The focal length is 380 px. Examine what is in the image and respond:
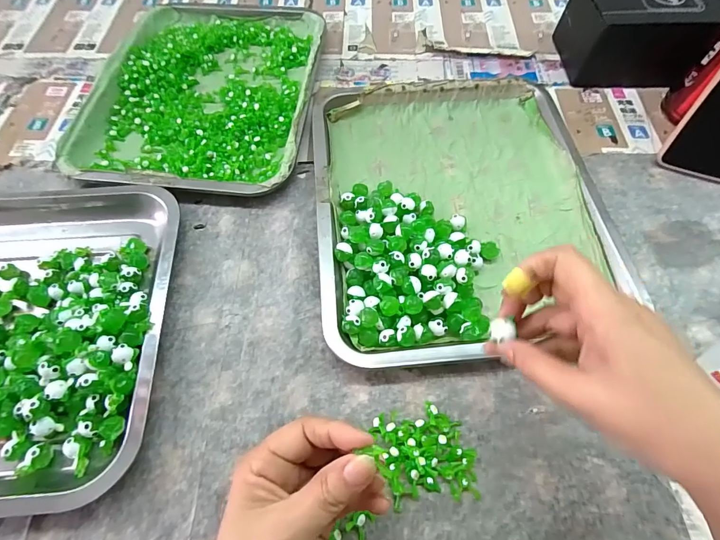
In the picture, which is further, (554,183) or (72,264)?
(554,183)

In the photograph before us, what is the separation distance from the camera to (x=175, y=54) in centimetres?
44.4

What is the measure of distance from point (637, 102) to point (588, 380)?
41.7 cm

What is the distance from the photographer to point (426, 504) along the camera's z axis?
0.26 meters

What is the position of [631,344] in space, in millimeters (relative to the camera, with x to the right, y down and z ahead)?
(120, 33, 169)

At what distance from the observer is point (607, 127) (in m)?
0.42

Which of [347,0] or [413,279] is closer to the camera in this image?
[413,279]

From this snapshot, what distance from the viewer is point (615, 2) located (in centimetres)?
40.4

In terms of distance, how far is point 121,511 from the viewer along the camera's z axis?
0.829 feet

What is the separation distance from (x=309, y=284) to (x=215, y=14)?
419 mm

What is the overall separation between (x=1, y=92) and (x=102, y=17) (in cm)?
16.9

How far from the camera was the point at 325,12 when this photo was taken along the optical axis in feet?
1.70

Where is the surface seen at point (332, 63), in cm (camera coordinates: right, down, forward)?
(-3.6, -26.1, 47.3)

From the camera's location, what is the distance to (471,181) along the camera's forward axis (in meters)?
0.38

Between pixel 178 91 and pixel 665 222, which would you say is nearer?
pixel 665 222

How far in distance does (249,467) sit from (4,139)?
0.47 metres

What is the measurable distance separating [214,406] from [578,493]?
0.27 m

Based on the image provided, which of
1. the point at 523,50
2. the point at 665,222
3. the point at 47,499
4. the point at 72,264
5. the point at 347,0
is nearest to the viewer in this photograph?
the point at 47,499

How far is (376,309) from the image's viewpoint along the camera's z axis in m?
0.30

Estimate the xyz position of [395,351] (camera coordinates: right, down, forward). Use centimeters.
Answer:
(2.6, 6.2, 28.5)

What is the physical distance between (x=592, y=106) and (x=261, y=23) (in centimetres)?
42.1

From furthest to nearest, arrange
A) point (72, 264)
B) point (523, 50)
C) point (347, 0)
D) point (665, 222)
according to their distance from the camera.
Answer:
point (347, 0) > point (523, 50) > point (665, 222) > point (72, 264)

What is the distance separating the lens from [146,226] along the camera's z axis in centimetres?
35.6
